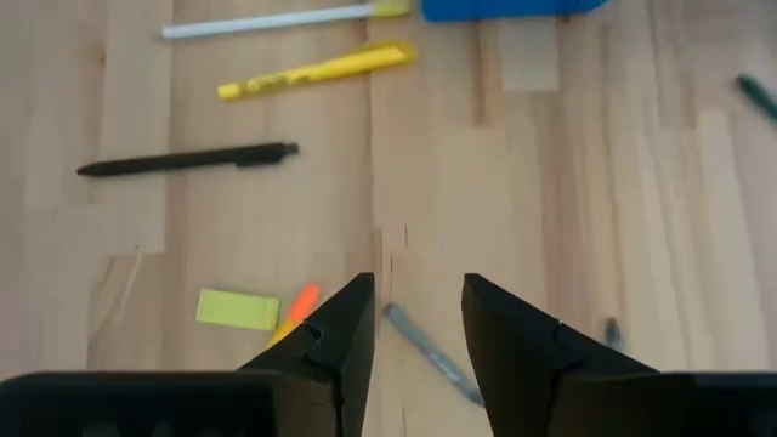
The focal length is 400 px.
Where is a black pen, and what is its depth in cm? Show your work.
Location: (188, 158)
Edge pixels: (78, 174), (298, 150)
Apparent size = sqrt((298 - 78)**2 + (174 - 150)**2) = 221 px
Real size ~ 14.6 cm
Depth = focal length * real size / apparent size = 400 * 14.6 / 221 = 26.4 cm
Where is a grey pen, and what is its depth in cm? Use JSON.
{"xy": [427, 350], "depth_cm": 24.7}
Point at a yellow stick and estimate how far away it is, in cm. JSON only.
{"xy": [318, 69], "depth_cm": 26.7}
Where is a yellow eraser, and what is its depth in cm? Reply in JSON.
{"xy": [238, 308], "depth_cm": 24.6}
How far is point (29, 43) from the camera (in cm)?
27.4
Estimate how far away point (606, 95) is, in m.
0.28
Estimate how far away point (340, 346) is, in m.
0.07
